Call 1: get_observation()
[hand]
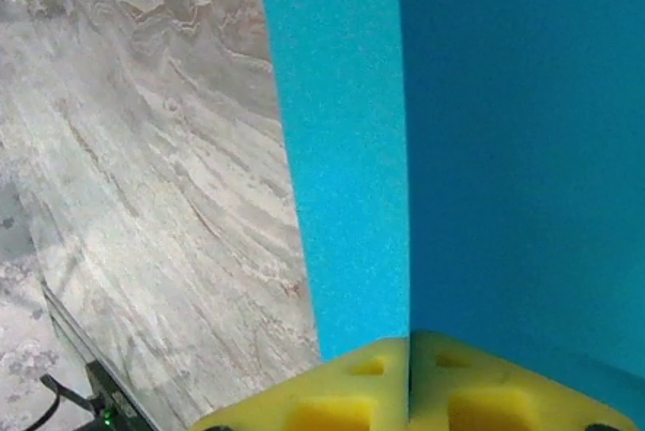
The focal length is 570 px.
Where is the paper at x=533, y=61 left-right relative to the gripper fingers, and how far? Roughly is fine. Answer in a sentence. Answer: The left-right offset of the paper at x=533, y=61 with respect to the end effector is 2 centimetres right.
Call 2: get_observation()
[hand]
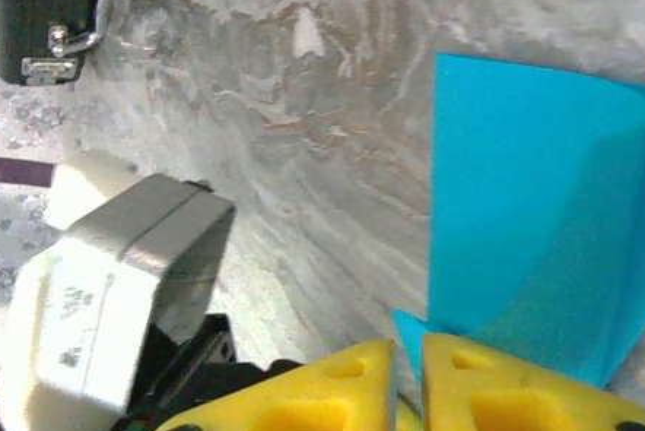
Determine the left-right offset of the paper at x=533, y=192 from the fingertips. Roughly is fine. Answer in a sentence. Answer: The lateral move that lines the hand up with the paper at x=533, y=192 is 3 centimetres right.
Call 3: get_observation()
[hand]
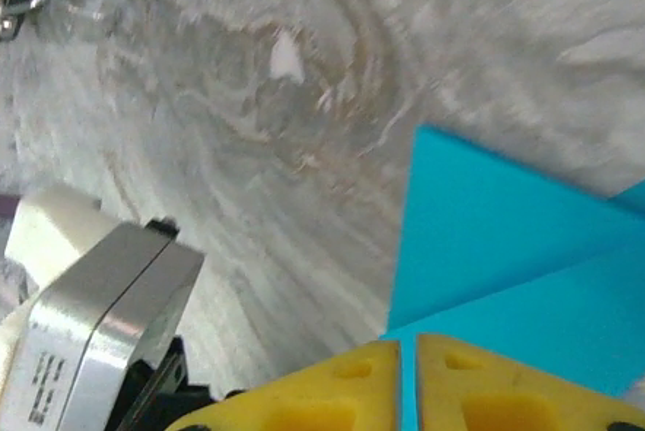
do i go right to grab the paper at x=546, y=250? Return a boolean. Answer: true
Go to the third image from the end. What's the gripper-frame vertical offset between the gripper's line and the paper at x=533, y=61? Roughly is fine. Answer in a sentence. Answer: Aligning the fingers with the paper at x=533, y=61, as seen in the wrist camera, takes a vertical move of 5 centimetres up.
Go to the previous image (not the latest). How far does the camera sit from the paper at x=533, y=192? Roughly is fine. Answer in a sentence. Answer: The distance between the lens and the paper at x=533, y=192 is 13 centimetres.
